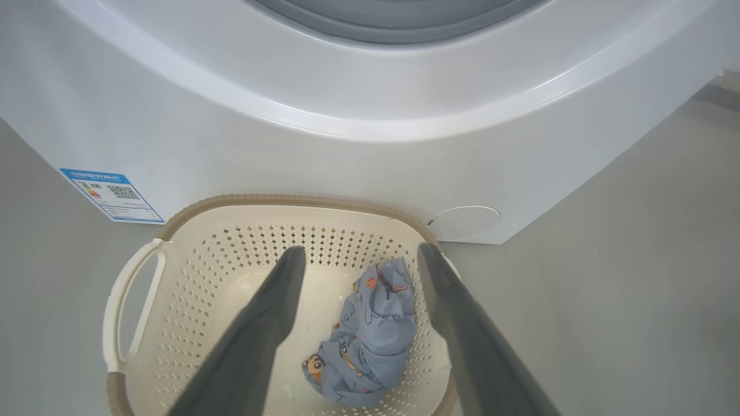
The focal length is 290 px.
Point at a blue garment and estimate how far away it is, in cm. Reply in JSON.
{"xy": [373, 329], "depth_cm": 29.3}
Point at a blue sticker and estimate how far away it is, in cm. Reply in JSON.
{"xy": [112, 195], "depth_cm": 31.9}
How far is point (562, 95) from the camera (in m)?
0.226
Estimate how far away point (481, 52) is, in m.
0.211
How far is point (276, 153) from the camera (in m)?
0.271
